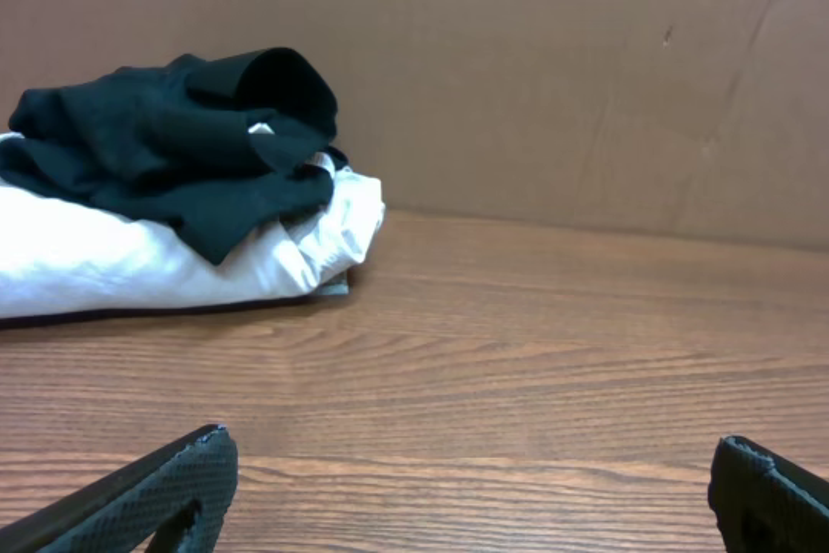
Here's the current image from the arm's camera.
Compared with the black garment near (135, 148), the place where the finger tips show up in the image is lower.
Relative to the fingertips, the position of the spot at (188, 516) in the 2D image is lower.
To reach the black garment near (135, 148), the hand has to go left.
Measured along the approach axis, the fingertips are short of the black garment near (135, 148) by 26.9 centimetres.
